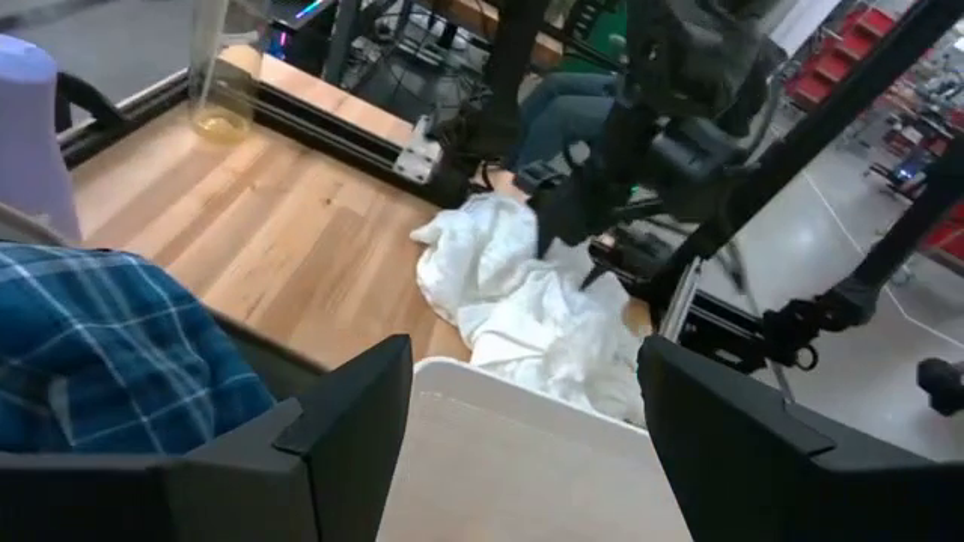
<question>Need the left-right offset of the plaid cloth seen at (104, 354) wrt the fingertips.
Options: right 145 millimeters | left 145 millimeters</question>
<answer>left 145 millimeters</answer>
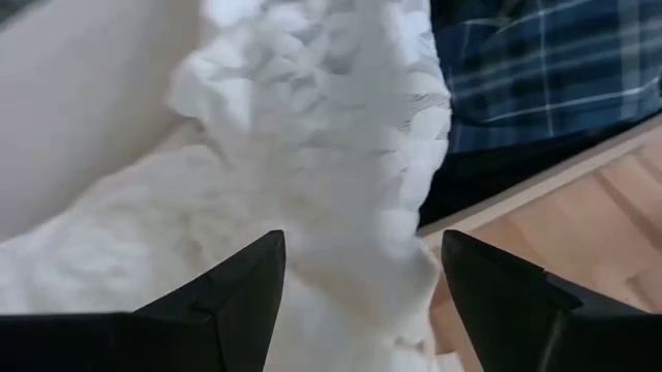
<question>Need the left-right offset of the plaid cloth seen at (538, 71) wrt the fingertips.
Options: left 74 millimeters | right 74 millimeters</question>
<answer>right 74 millimeters</answer>
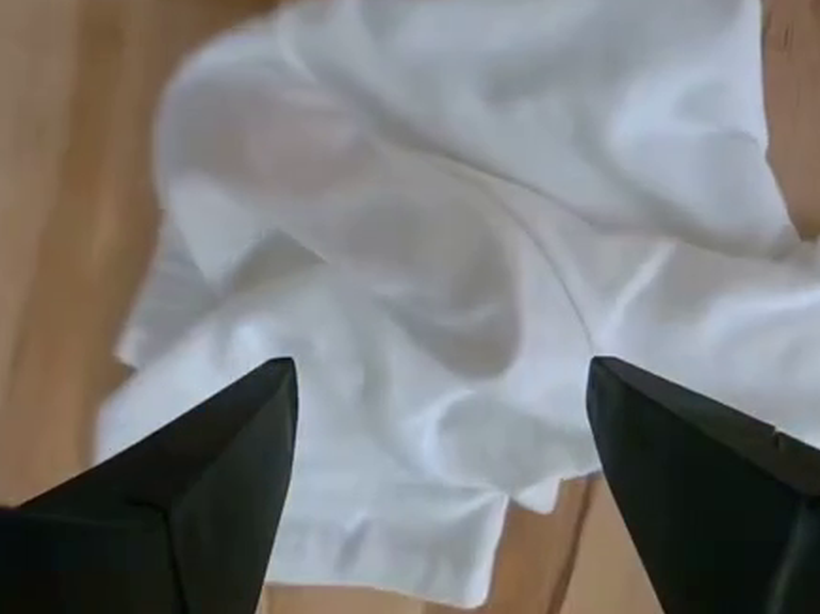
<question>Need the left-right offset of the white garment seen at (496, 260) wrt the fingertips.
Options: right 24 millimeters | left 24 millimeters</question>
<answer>right 24 millimeters</answer>
